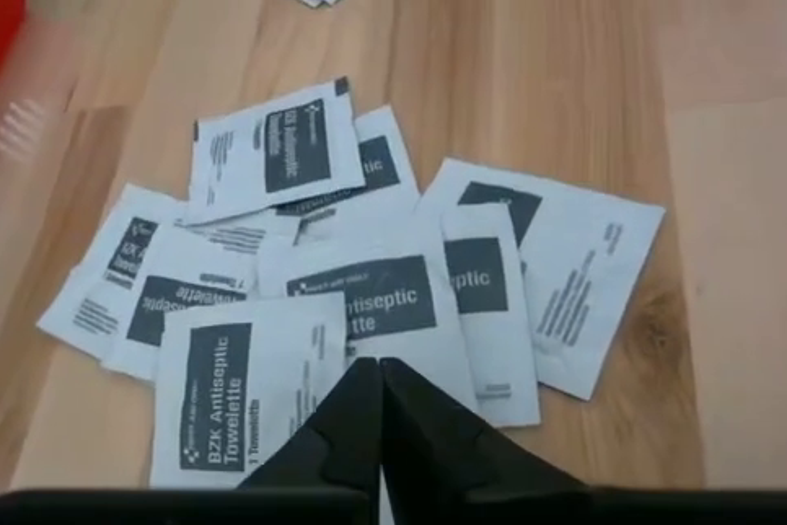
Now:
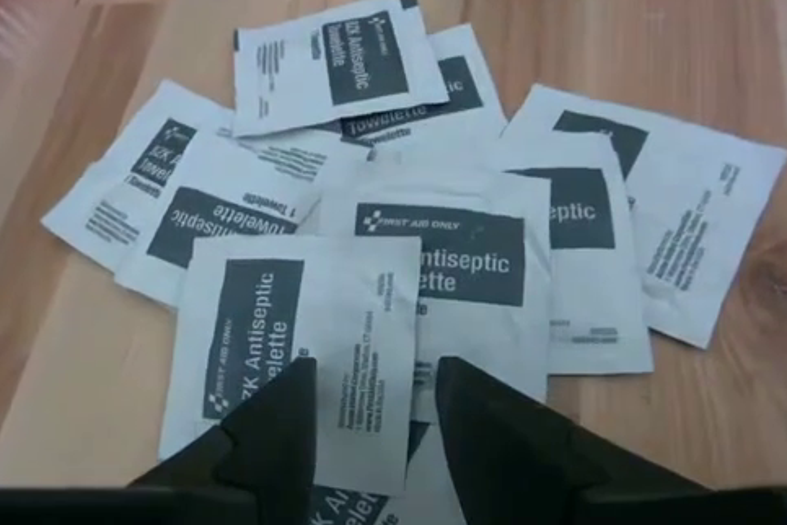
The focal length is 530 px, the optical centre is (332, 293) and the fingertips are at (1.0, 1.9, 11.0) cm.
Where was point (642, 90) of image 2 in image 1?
[543, 157]
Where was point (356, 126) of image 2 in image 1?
[289, 208]
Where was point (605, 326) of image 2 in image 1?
[500, 383]
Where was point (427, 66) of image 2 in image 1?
[349, 150]
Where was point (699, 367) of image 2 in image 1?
[585, 417]
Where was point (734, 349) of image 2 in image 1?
[616, 399]
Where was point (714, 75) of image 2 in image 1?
[603, 140]
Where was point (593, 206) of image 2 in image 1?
[488, 272]
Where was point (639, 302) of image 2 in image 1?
[530, 359]
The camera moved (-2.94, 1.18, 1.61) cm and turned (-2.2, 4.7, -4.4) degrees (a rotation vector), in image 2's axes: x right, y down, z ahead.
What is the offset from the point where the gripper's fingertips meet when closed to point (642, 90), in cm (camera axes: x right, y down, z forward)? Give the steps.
In image 1: (543, 157)
Lens distortion: small
With the camera's turn undone = (543, 157) rotated by (2.2, -4.7, 4.4) degrees = (506, 154)
Disparity in x = 506 - 642 = -136 px
Pixels from centre = 506 - 332 = 174 px
Depth = (focal length × move right - pixels from centre × move ahead) / disparity = (530 × (-2.94) - 174 × 1.61) / (-136) = (-1558.2 - 280.14) / (-136) = -1838.34 / (-136) = 13.5 cm
Right of the camera = (x - centre x) × depth / focal length = (642 - 332) × 13.5 / 530 = 7.9 cm
Down from the camera = (y - centre y) × depth / focal length = (90 - 293) × 13.5 / 530 = -5.2 cm
From the fingertips = (right, down, depth) - fingertips = (7.9, -5.2, 13.5) - (1.0, 1.9, 11.0) = (6.9, -7.1, 2.5) cm
Between the fingers? no
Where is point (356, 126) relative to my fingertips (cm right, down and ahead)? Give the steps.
In image 1: (289, 208)
Lens distortion: small
With the camera's turn undone = (289, 208) rotated by (2.2, -4.7, 4.4) degrees = (252, 181)
Disparity in x = 252 - 356 = -104 px
Pixels from centre = 252 - 332 = -80 px
Depth = (focal length × move right - pixels from centre × move ahead) / disparity = (530 × (-2.94) - (-80) × 1.61) / (-104) = (-1558.2 - (-128.8)) / (-104) = -1429.4 / (-104) = 13.7 cm
Right of the camera = (x - centre x) × depth / focal length = (356 - 332) × 13.7 / 530 = 0.6 cm
Down from the camera = (y - centre y) × depth / focal length = (126 - 293) × 13.7 / 530 = -4.3 cm
From the fingertips = (right, down, depth) - fingertips = (0.6, -4.3, 13.7) - (1.0, 1.9, 11.0) = (-0.4, -6.2, 2.7) cm
Between the fingers? no
